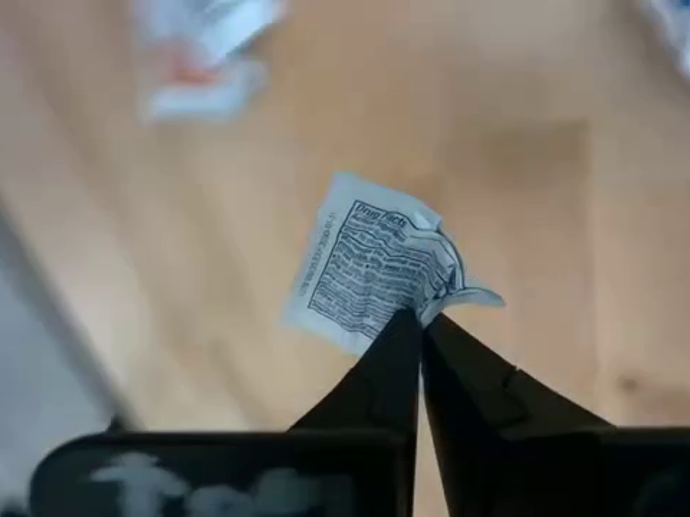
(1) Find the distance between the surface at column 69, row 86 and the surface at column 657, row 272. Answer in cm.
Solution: About 20.8 centimetres
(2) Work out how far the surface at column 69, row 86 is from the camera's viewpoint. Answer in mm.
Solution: About 178 millimetres
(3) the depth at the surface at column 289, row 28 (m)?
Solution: About 0.133 metres
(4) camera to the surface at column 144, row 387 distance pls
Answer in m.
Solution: About 0.272 metres
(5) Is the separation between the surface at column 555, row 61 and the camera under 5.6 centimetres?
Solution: No
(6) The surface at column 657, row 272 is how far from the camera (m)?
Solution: About 0.126 metres
